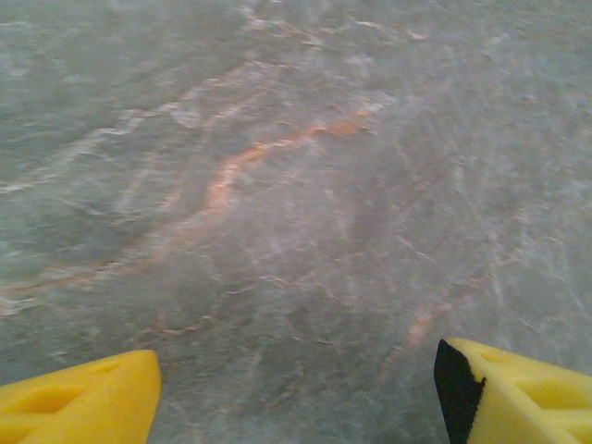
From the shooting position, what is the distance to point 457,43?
7.48 inches

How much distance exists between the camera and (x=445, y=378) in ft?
0.280

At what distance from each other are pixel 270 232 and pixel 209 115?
0.048 m

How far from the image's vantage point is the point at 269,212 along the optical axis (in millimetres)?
138

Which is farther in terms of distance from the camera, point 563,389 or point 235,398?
point 235,398

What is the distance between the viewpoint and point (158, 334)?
0.391 ft

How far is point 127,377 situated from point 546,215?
24.4 centimetres

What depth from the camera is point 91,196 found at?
111 mm

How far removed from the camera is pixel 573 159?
0.239 meters

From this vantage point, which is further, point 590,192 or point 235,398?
point 590,192

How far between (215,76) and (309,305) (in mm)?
94

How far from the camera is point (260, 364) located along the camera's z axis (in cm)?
13.5

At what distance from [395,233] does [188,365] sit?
10.3 centimetres

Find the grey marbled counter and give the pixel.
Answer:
(277, 186)

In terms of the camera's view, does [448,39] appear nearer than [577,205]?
Yes

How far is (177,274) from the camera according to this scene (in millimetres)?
122

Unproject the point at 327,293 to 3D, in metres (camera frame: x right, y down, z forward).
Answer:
(0.015, 0.029, 0.149)

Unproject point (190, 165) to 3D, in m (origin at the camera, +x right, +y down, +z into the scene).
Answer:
(-0.035, -0.020, 0.125)
